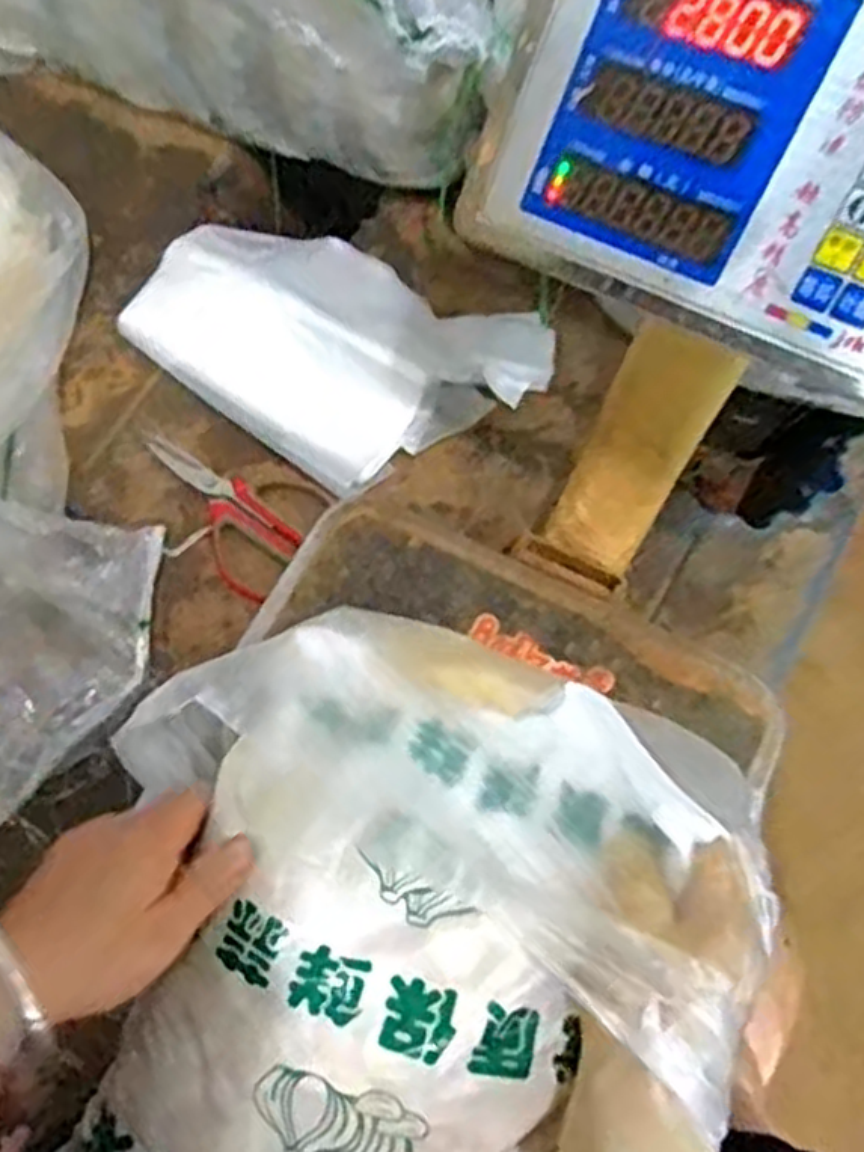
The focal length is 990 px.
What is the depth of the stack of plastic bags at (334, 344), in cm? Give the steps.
Opposite edges: (169, 245), (546, 388)
Real size ≈ 30.8 cm
Size in the image = √((546 − 169)² + (388 − 245)²) = 403 px
Depth = focal length × real size / size in the image = 990 × 30.8 / 403 = 75.7 cm
